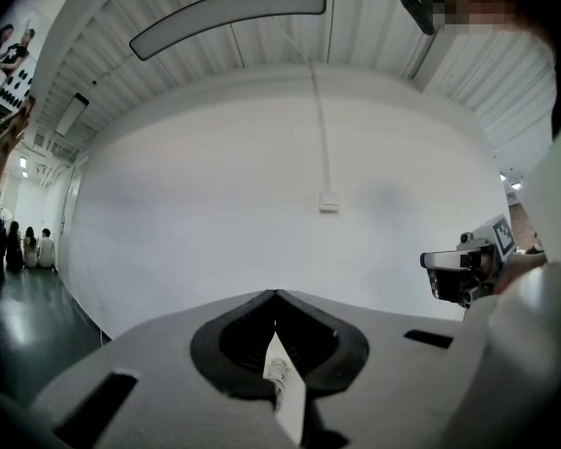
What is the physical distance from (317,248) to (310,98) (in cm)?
93.5

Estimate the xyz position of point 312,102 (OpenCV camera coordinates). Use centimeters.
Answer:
(21.0, -77.7, 75.9)

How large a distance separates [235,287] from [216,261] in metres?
0.156

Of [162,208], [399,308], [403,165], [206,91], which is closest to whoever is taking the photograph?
[399,308]

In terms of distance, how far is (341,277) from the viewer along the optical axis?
608 mm

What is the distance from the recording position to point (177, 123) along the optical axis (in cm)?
85.0

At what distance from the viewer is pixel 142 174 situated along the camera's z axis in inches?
32.10

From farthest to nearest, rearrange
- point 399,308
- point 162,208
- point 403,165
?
point 162,208 > point 403,165 > point 399,308

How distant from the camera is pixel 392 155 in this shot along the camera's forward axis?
667 mm

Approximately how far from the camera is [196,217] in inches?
28.18

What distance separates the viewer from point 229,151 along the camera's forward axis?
756 mm

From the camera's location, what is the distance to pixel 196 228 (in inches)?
27.82

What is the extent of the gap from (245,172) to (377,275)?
2.673 feet

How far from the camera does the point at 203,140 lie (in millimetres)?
790

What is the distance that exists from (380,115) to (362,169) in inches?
18.76

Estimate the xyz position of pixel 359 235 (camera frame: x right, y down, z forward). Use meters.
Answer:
(0.357, 0.053, 0.628)

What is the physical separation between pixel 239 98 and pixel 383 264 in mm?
1343

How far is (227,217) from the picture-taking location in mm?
699

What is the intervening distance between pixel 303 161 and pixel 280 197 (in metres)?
0.224

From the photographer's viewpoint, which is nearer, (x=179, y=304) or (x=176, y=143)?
(x=179, y=304)

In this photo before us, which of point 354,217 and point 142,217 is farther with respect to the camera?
point 142,217

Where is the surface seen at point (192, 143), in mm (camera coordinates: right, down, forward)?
(-579, -530, 797)
